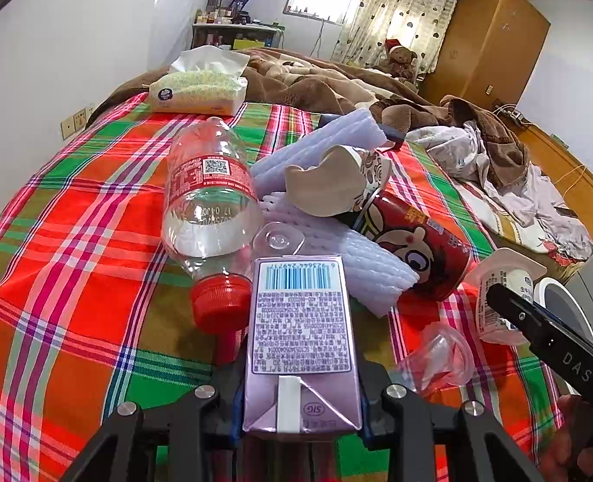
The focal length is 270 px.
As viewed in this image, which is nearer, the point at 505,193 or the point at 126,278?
the point at 126,278

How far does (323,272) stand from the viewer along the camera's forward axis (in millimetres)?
102

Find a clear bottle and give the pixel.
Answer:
(209, 210)

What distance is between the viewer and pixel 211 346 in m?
0.125

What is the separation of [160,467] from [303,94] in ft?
2.027

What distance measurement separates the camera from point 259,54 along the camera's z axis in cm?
115.5

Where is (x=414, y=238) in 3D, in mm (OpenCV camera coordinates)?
(77, -3, 163)

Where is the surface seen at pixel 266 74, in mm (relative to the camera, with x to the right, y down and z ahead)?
(-90, -493, 671)

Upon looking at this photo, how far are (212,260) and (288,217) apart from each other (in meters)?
0.064

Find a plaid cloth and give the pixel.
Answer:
(66, 237)

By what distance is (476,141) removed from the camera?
0.746 meters

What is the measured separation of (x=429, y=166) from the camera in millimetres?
398

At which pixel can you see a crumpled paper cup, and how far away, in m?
(335, 181), 0.148 m

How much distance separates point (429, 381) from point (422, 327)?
55mm

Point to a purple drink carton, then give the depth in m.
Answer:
[300,337], 0.086 m

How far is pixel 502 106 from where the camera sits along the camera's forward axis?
54.91 inches

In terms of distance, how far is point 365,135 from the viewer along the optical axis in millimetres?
172

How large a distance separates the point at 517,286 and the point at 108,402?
26.3cm

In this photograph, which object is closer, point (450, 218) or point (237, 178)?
point (237, 178)

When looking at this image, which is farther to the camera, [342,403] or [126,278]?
[126,278]

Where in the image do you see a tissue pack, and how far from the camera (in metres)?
(201,89), 0.316 metres

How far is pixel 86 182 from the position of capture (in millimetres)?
189
